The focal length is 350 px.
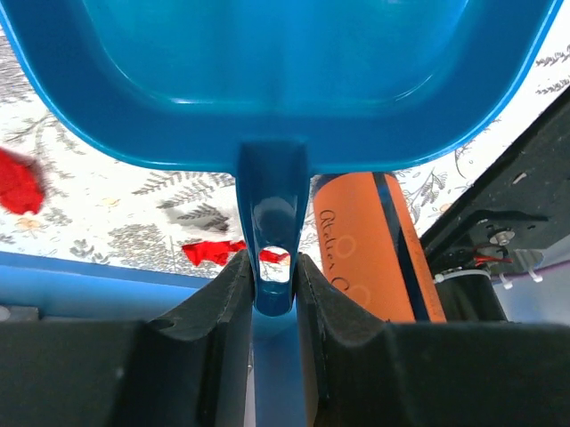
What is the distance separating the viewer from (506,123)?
0.194m

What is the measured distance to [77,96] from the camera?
0.087 metres

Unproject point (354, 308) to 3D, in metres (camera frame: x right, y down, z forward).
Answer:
(0.019, 0.023, 0.086)

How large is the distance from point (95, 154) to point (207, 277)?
0.556ft

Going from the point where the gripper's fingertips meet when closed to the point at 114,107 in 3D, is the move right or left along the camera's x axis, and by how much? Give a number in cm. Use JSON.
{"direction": "left", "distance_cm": 4.4}

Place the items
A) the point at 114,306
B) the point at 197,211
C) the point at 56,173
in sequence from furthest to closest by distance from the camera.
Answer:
the point at 114,306 → the point at 197,211 → the point at 56,173

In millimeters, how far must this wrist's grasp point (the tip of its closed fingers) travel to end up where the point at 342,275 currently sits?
45

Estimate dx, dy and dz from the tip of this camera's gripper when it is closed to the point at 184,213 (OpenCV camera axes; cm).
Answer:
(-6.3, -2.1, 9.3)

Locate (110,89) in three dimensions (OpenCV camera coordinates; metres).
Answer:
(-0.047, -0.036, 0.098)

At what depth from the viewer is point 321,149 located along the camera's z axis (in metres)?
0.094

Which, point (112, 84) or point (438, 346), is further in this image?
point (112, 84)

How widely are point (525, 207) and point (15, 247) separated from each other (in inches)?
15.72

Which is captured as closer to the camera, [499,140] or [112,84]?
[112,84]

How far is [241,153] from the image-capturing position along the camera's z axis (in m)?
0.094

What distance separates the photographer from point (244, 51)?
0.102 meters

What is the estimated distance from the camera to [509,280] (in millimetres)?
396

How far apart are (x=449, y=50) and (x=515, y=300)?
46.9 centimetres

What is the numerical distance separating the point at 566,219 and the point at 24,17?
14.58 inches

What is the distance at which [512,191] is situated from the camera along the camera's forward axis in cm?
25.7

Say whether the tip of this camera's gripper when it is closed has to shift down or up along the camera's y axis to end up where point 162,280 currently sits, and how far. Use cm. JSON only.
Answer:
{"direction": "down", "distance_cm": 3.9}

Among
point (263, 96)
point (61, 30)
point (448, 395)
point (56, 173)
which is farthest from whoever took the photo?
point (56, 173)

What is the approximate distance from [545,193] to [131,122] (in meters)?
0.292

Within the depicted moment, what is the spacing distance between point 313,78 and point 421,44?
0.032m

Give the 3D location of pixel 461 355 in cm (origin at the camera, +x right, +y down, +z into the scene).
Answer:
(1.7, 1.3, 3.2)

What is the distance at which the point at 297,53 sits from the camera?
10.2 centimetres

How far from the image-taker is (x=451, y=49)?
97 millimetres

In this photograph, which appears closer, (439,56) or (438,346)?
(438,346)
